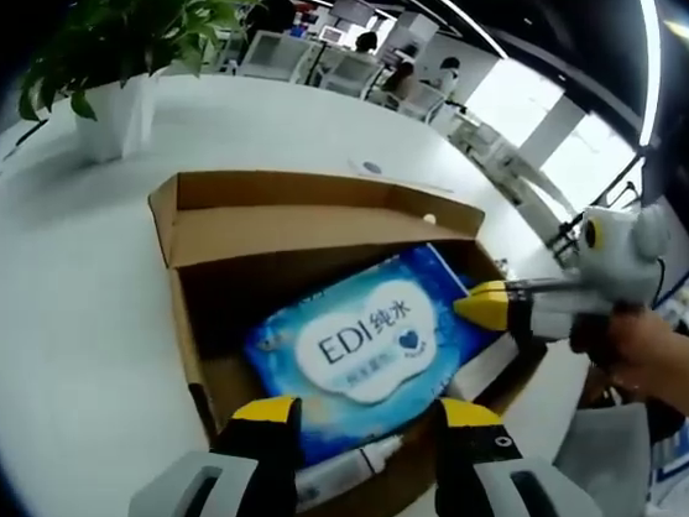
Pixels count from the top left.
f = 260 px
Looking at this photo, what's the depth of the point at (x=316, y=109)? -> 24.7 in
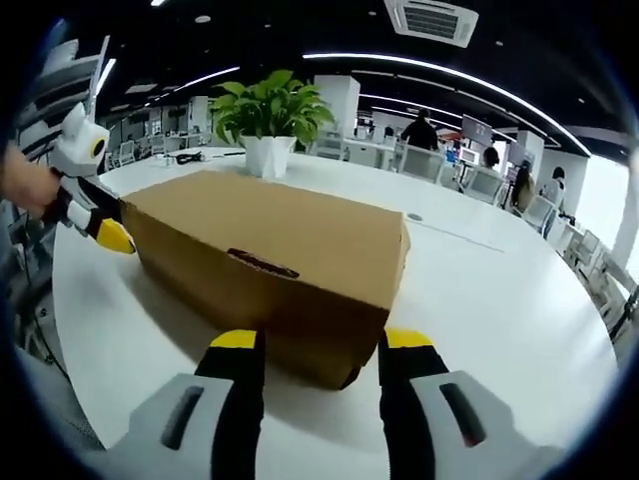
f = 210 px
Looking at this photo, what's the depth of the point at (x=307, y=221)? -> 6.1 in
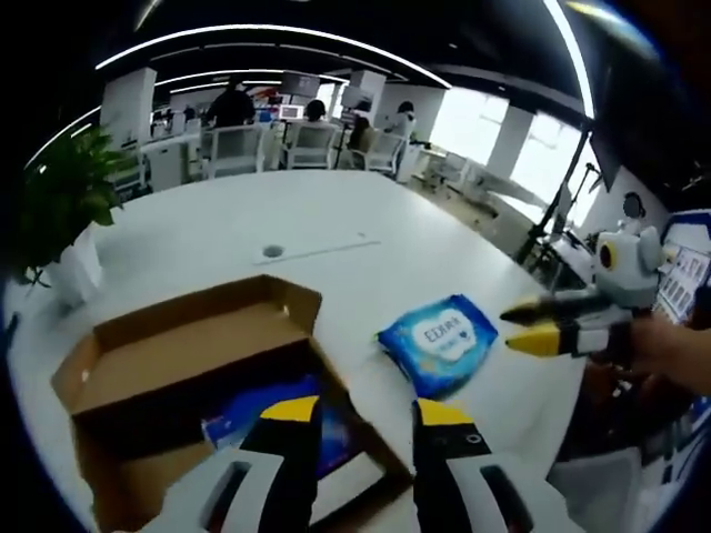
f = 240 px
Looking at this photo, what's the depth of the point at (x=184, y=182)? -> 82.5 in
